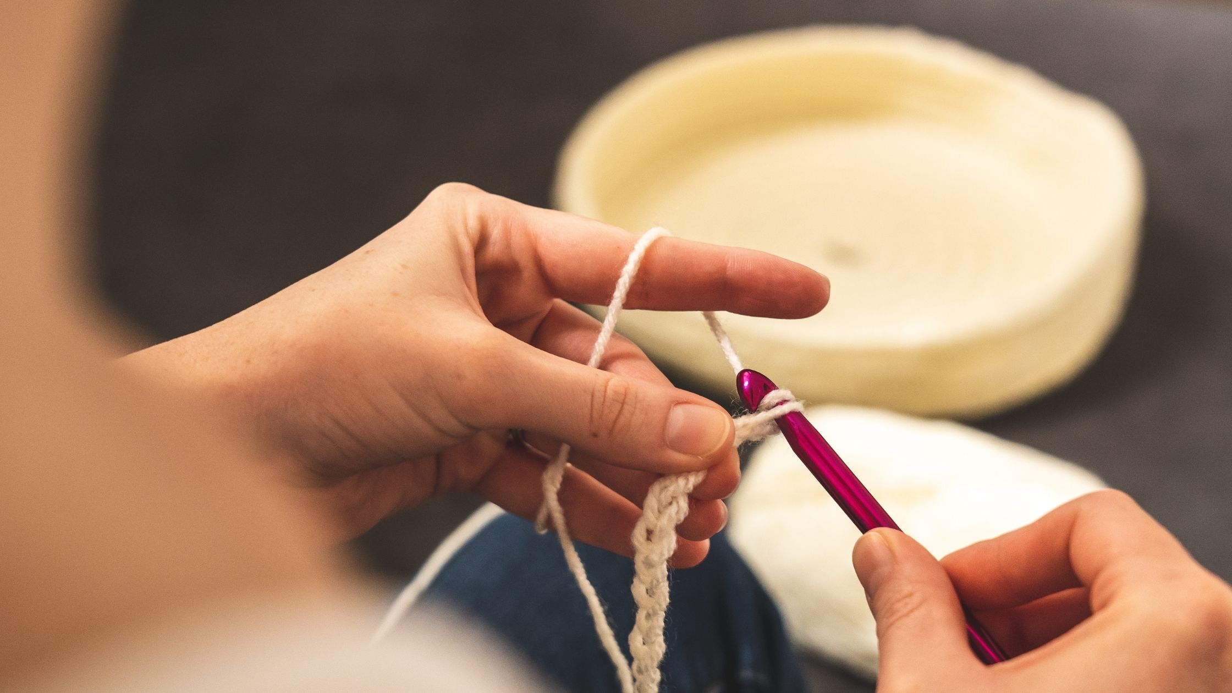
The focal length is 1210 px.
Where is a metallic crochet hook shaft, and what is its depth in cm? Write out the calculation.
Pixel: (847, 487)
Edge pixels: (741, 371), (1002, 660)
Apparent size = √((1002 - 741)² + (660 - 371)²) = 389 px
Actual size ≈ 8.5 cm
Distance = focal length · actual size / apparent size = 1210 · 8.5 / 389 = 26.4 cm
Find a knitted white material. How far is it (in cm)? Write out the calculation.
Pixel: (909, 487)
Edge pixels: (751, 565), (1072, 465)
Apparent size = √((1072 - 751)² + (565 - 465)²) = 336 px
Actual size ≈ 11.0 cm
Distance = focal length · actual size / apparent size = 1210 · 11.0 / 336 = 39.6 cm
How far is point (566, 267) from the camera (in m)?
0.285
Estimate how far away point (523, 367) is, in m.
0.250
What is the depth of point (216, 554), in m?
0.148
